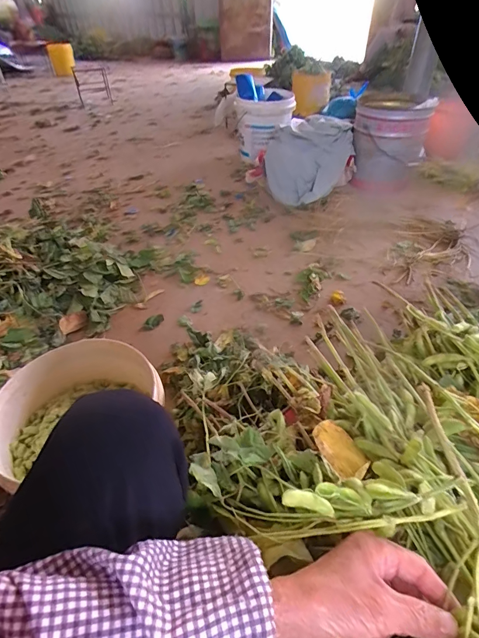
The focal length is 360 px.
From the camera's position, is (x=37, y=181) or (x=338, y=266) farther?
(x=37, y=181)

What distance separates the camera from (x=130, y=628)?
21.8 centimetres

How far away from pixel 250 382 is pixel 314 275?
52.5cm

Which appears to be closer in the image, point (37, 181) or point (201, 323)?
point (201, 323)

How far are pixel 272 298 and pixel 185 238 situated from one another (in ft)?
1.472

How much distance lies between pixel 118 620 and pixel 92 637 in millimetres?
16

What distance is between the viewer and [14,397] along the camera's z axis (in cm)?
56.3

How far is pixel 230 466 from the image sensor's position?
1.261 ft

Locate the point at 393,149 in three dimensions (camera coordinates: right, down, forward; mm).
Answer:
(610, -672, 1434)

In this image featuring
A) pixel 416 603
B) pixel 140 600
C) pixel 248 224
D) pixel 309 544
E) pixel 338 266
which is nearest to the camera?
pixel 140 600

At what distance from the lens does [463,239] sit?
1.205 meters

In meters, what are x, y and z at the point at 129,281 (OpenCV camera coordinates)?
(-0.328, -0.113, 1.083)

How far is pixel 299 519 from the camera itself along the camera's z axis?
1.032 feet

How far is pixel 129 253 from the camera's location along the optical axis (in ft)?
3.874

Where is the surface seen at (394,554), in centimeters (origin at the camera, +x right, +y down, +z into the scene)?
(11.5, 17.5, 26.8)

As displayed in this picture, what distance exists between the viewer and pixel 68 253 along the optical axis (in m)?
1.014

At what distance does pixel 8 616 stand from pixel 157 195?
1505 millimetres

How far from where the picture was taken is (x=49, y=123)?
90.01 inches

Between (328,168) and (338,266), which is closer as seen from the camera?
(338,266)

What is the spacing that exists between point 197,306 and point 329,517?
2.501ft

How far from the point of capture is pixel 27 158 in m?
1.744

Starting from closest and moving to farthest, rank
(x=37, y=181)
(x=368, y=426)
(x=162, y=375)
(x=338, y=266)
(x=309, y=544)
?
(x=309, y=544) < (x=368, y=426) < (x=162, y=375) < (x=338, y=266) < (x=37, y=181)

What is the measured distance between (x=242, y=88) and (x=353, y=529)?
75.26 inches
